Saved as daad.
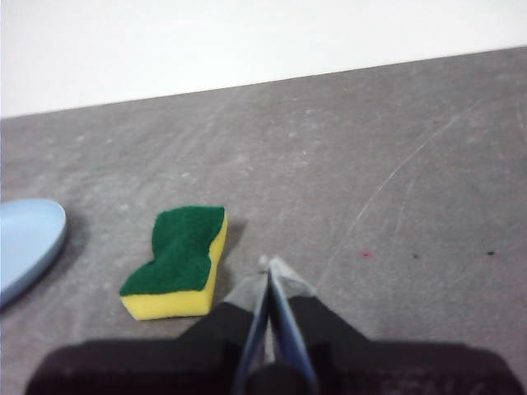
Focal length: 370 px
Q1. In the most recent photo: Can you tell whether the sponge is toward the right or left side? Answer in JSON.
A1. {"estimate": "left"}

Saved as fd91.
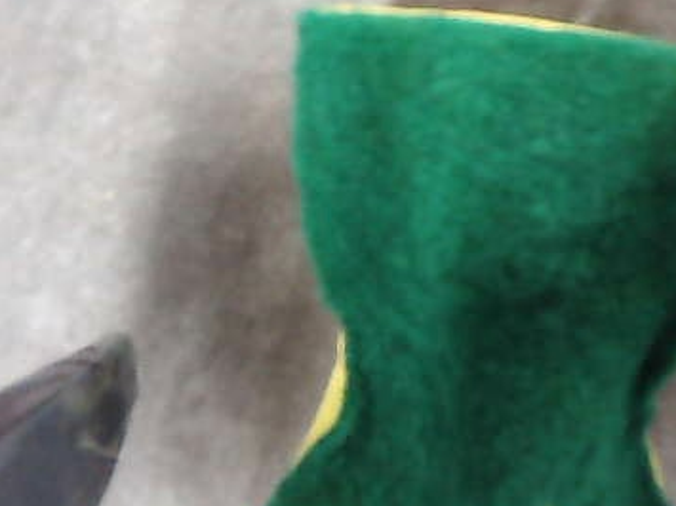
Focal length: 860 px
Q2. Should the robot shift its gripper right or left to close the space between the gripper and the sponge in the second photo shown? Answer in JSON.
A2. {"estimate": "right"}

